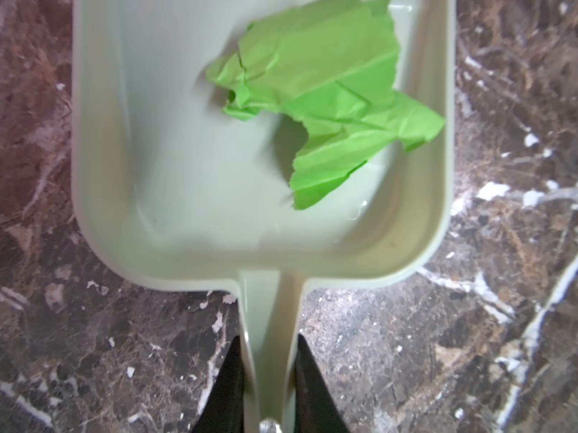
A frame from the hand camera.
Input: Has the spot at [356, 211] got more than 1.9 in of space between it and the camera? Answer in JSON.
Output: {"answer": true}
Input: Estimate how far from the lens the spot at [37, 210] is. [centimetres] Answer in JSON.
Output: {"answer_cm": 12.1}
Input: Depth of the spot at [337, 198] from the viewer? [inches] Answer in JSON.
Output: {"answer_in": 4.2}
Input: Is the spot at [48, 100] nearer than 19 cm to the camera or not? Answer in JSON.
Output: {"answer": true}
